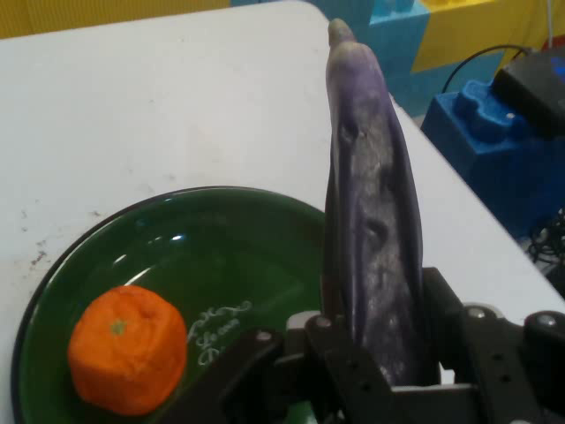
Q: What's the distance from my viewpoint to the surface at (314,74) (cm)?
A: 53.2 cm
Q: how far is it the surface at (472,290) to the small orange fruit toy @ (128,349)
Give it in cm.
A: 24.5 cm
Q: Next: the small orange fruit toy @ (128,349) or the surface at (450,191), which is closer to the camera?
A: the small orange fruit toy @ (128,349)
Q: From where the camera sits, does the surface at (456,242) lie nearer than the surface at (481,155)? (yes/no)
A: yes
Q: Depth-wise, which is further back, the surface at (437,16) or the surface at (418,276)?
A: the surface at (437,16)
